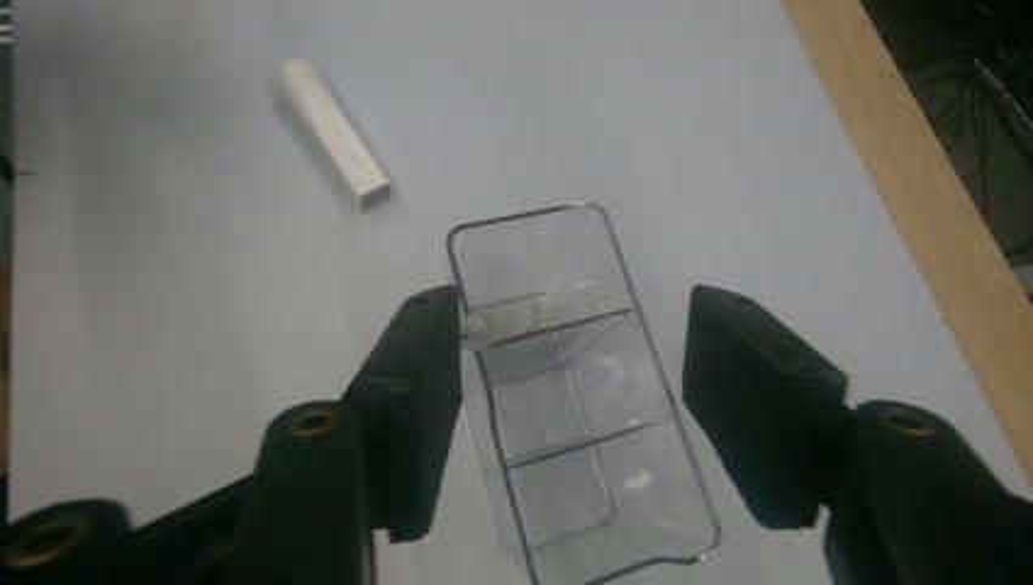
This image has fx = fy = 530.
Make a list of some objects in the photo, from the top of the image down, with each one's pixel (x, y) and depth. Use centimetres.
- white rectangular stick: [303, 86]; 28.6 cm
- clear plastic organizer box: [590, 474]; 26.6 cm

